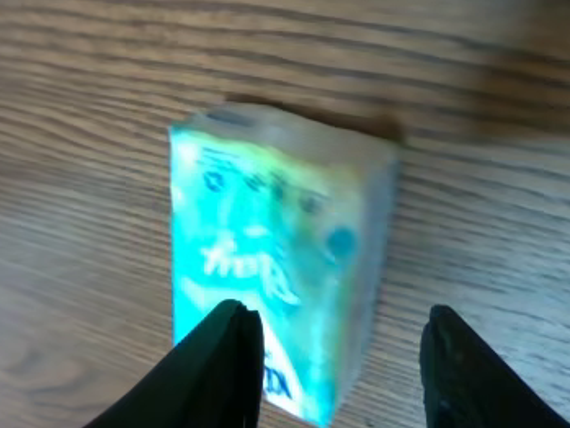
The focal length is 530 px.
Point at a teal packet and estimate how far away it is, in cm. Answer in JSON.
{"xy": [281, 178], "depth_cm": 11.6}
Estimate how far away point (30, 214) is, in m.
0.199
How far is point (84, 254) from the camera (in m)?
0.194
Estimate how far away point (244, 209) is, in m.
0.121
